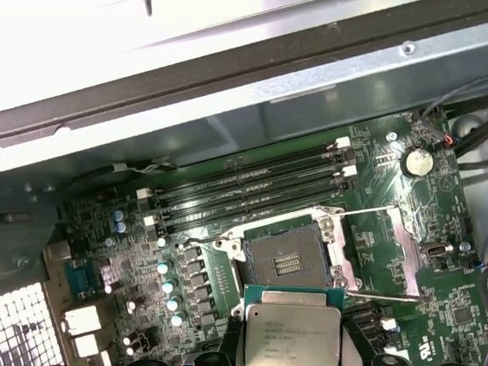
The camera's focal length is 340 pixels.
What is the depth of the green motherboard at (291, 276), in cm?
26.3
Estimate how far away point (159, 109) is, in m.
0.110
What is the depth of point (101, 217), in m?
0.265
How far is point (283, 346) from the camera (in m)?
0.150
